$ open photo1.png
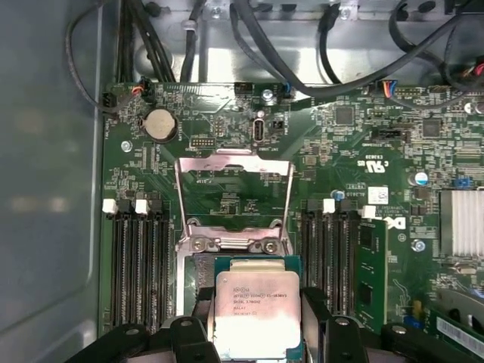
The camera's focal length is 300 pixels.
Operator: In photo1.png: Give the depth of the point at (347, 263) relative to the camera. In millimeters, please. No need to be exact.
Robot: 193 mm
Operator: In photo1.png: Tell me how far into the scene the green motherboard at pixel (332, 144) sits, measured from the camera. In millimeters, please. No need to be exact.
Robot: 200 mm
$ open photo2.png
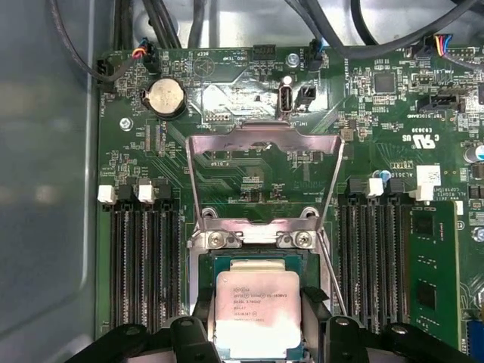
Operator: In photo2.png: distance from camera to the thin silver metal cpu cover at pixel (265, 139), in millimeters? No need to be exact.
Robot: 166 mm
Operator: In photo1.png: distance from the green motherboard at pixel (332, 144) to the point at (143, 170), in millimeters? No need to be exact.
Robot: 128 mm
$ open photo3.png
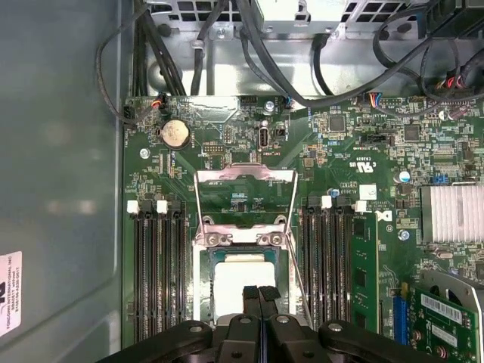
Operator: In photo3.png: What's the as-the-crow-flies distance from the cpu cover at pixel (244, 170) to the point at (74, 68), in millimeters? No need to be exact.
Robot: 109 mm
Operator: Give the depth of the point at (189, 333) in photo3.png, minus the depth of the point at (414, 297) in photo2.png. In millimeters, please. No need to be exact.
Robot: -48 mm
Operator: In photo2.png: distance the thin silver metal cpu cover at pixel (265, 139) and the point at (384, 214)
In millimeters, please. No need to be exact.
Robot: 76 mm
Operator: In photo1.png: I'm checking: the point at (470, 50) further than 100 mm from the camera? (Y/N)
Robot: Y
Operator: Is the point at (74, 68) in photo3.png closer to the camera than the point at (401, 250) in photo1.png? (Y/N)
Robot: Y
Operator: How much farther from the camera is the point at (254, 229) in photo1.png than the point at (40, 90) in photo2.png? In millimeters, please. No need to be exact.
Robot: 71 mm
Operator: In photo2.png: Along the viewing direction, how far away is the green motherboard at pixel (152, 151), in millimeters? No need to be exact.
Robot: 169 mm
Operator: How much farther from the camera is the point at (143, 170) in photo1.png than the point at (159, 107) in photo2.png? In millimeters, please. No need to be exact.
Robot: 38 mm
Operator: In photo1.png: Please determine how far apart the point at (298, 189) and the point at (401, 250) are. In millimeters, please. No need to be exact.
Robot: 79 mm
